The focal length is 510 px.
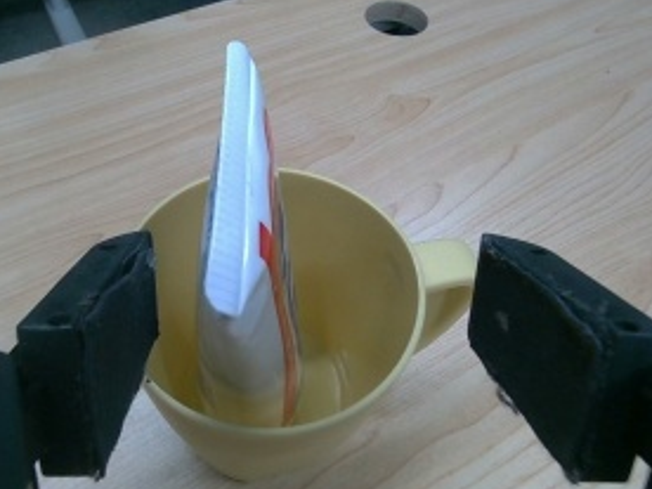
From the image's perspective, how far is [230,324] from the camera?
0.079 meters

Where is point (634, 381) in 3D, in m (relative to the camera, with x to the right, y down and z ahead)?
(0.040, 0.018, 0.073)

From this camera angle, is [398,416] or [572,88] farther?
[572,88]

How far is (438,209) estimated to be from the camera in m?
0.301

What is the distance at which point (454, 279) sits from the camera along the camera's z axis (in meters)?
0.165

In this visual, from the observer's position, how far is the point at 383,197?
0.991 feet

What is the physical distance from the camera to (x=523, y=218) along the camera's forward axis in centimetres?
30.5

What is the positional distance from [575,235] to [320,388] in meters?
0.175

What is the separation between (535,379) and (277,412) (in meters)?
0.065

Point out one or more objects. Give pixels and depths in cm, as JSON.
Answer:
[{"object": "yellow mug", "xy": [372, 308], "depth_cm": 18.2}, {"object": "white tube", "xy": [242, 239], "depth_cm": 8.1}]

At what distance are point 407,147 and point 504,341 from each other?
0.246 metres

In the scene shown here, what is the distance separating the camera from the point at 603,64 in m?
0.403

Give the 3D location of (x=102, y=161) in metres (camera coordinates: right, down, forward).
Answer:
(-0.133, -0.049, 0.291)

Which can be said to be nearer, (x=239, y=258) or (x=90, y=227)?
(x=239, y=258)

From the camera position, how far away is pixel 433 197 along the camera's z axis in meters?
0.306

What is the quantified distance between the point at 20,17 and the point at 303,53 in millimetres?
1447

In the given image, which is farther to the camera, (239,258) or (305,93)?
(305,93)

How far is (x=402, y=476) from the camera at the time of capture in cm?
21.5
